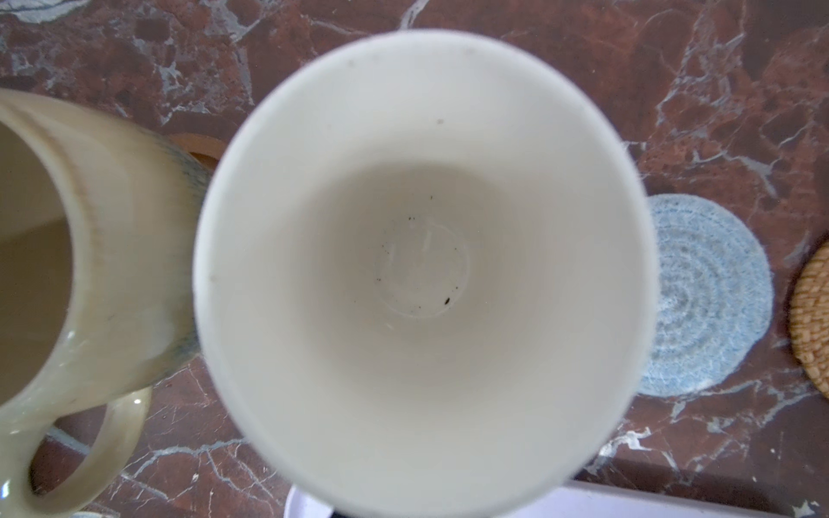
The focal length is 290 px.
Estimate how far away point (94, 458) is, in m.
0.12
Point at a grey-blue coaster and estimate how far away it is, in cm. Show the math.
Position in the image: (715, 274)
Endpoints: (703, 388), (713, 202)
Size in pixels = √((713 − 703)² + (388 − 202)²) = 186 px
Physical size ≈ 9.7 cm
Depth = focal length × physical size ÷ size in pixels = 290 × 9.7 ÷ 186 = 15.1 cm
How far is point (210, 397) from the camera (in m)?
0.17
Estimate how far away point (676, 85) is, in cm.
16.5
